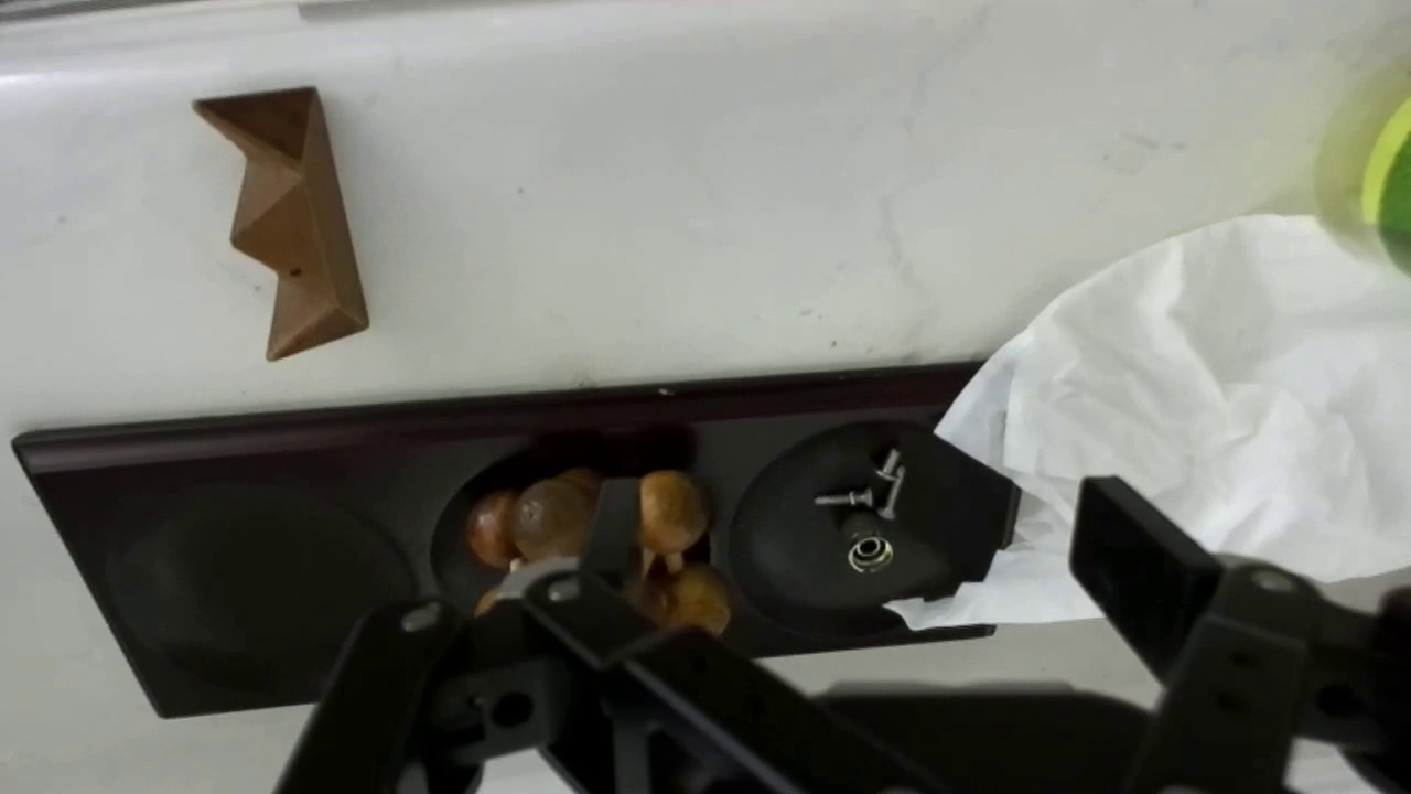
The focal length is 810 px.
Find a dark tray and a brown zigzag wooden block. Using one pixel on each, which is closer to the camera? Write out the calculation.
Dark tray: at (264, 596), depth ~ 25.6 cm
Brown zigzag wooden block: at (288, 226), depth ~ 19.1 cm
Compare the depths: 19.1 < 25.6
Closer to the camera: brown zigzag wooden block
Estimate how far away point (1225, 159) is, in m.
0.23
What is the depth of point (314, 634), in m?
0.27
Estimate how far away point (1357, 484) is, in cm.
23.2
